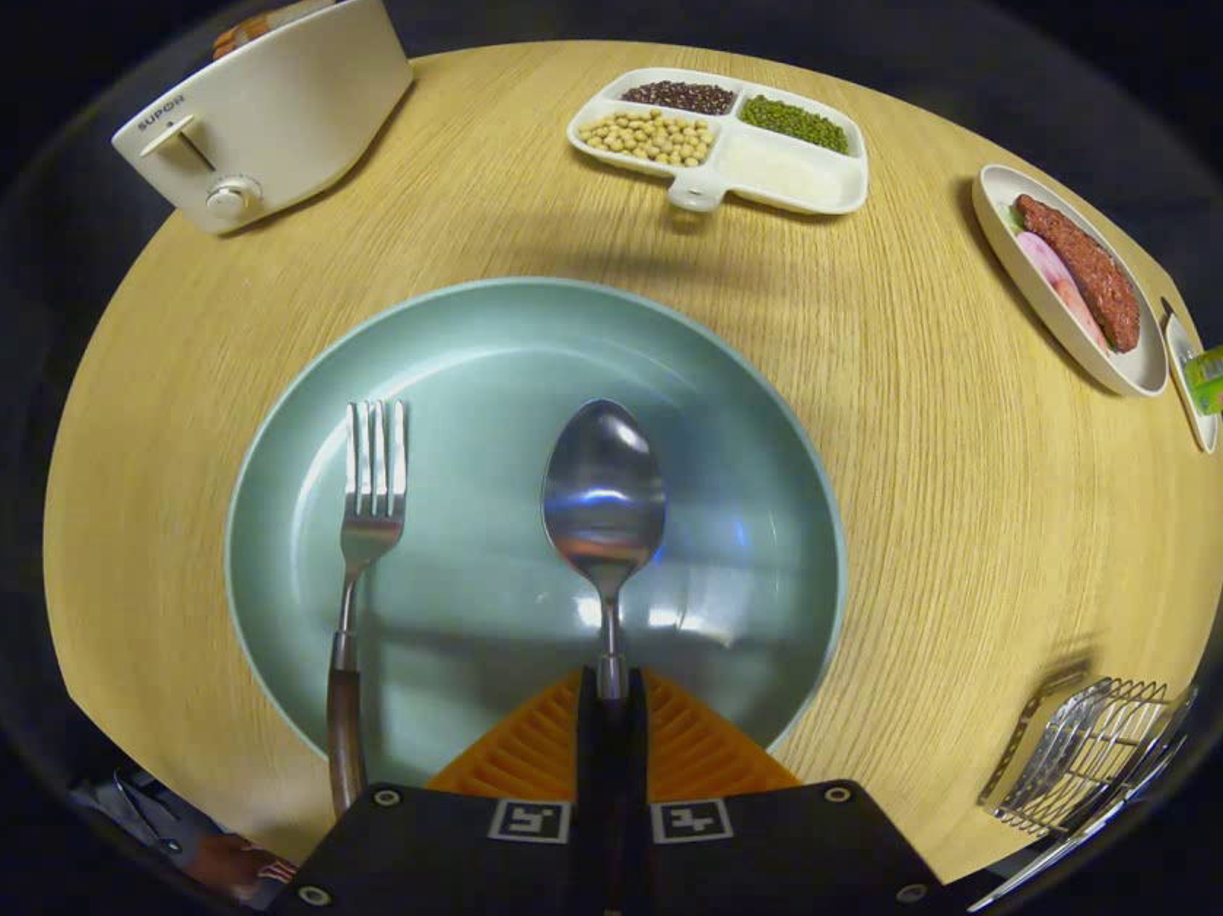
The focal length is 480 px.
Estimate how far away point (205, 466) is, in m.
0.173
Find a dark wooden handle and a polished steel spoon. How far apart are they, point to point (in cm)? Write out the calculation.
Dark wooden handle: at (346, 680), depth ≈ 12.7 cm
Polished steel spoon: at (606, 498), depth ≈ 14.6 cm
Offset across the image ≈ 11.0 cm
Depth offset = 14.6 - 12.7 = 1.9 cm
Straight-line distance = sqrt(offset across the image^2 + depth offset^2) = sqrt(11.0^2 + 1.9^2) = 11.2 cm
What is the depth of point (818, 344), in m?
0.177
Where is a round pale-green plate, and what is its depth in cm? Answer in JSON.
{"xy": [508, 349], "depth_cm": 16.2}
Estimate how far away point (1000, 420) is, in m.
0.169
